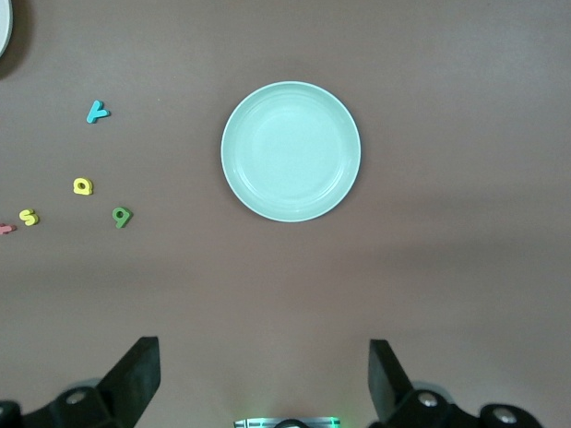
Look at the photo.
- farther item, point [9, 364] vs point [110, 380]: point [9, 364]
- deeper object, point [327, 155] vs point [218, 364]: point [218, 364]
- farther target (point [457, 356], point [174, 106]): point [457, 356]
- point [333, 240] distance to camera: 0.567 meters
